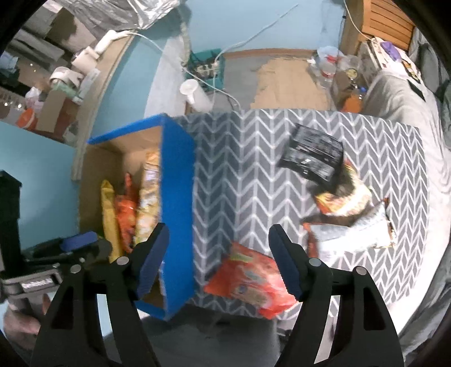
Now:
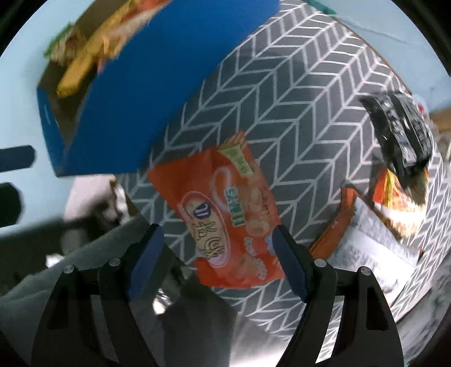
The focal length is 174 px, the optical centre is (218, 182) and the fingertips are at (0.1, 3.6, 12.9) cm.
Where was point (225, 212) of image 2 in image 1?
[253, 282]
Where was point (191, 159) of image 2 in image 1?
[220, 270]
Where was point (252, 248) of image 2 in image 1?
[277, 286]
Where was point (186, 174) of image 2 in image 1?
[223, 279]
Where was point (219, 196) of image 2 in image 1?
[244, 278]
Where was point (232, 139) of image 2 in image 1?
[232, 249]
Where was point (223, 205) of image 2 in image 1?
[249, 280]
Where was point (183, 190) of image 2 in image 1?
[227, 286]
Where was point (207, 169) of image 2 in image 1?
[231, 270]
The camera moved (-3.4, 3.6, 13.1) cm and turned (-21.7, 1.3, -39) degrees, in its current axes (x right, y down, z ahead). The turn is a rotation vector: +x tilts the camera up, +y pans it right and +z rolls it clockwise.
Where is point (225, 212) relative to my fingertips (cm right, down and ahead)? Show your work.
Match in image 1: (253, 282)
Lens distortion: too large to triangulate
Estimated depth ≈ 14.8 cm
Right of the camera = (x − centre x) × depth / focal length = (225 − 218) × 14.8 / 174 = 0.6 cm
Down from the camera = (y − centre y) × depth / focal length = (212 − 182) × 14.8 / 174 = 2.6 cm
Offset = (right, down, depth) − fingertips = (0.6, 2.6, 14.8) − (0.1, 3.6, 12.9) = (0.5, -1.0, 1.9) cm
Between the fingers? no
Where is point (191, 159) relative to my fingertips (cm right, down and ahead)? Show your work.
Match in image 1: (220, 270)
Lens distortion: too large to triangulate
Estimated depth ≈ 15.2 cm
Right of the camera = (x − centre x) × depth / focal length = (191 − 218) × 15.2 / 174 = -2.4 cm
Down from the camera = (y − centre y) × depth / focal length = (159 − 182) × 15.2 / 174 = -2.0 cm
Offset = (right, down, depth) − fingertips = (-2.4, -2.0, 15.2) − (0.1, 3.6, 12.9) = (-2.5, -5.6, 2.3) cm
Between the fingers? no
